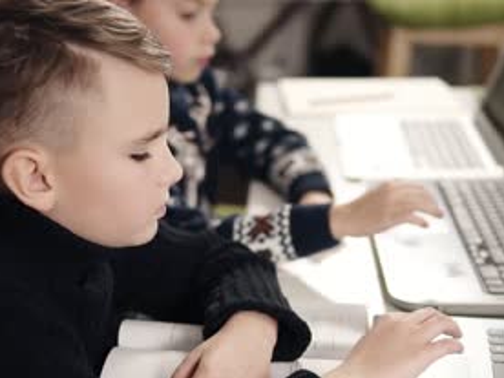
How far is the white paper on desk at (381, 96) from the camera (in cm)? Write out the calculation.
Endpoints: (280, 96), (460, 96)
Actual size ~ 36.9 cm
Size in pixels = 460 - 280 = 180 px
Focal length ~ 860 px
Depth = focal length * actual size / size in pixels = 860 * 36.9 / 180 = 176.3 cm
